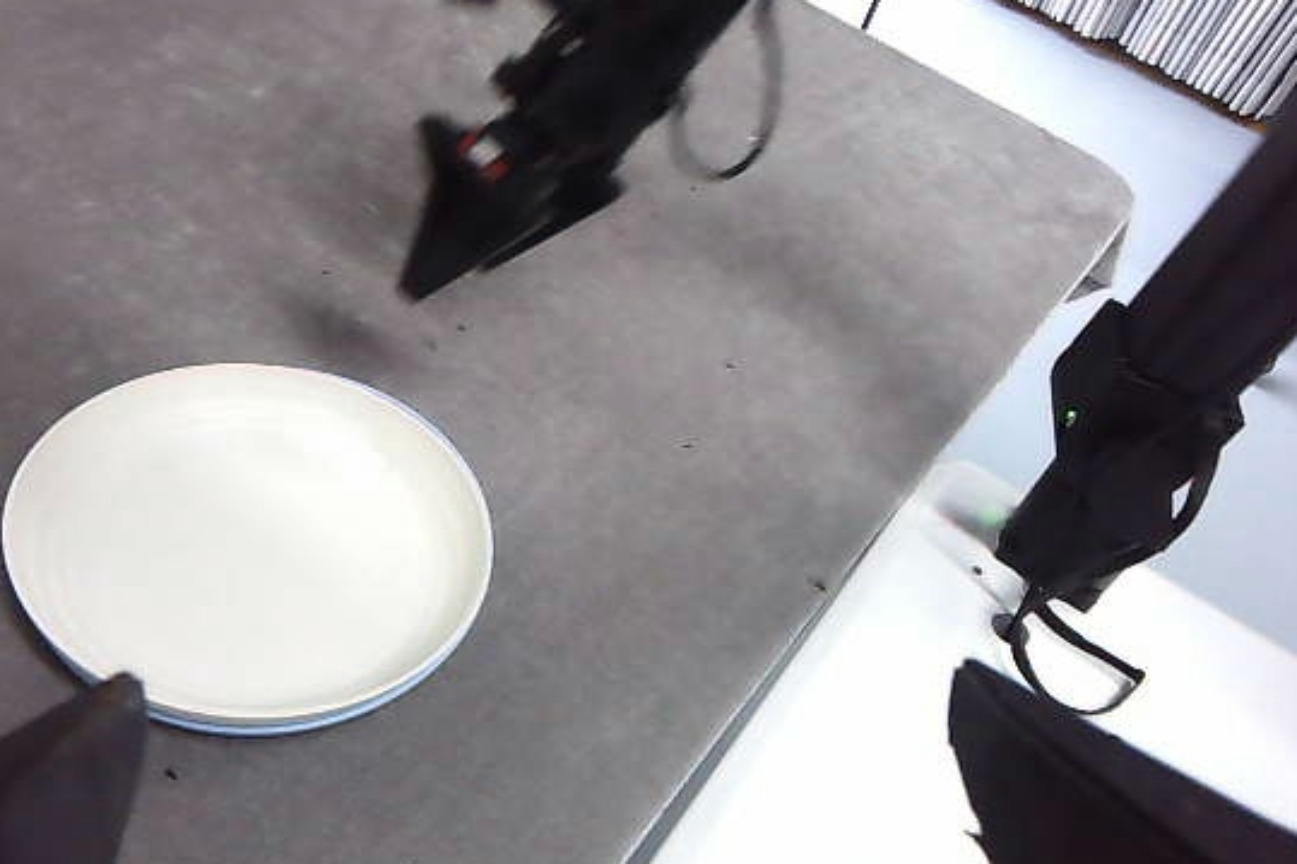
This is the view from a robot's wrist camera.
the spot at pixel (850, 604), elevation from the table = 0 mm
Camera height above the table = 422 mm
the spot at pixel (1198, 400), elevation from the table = 146 mm
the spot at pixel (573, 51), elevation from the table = 196 mm
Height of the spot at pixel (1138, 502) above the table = 91 mm
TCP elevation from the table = 315 mm
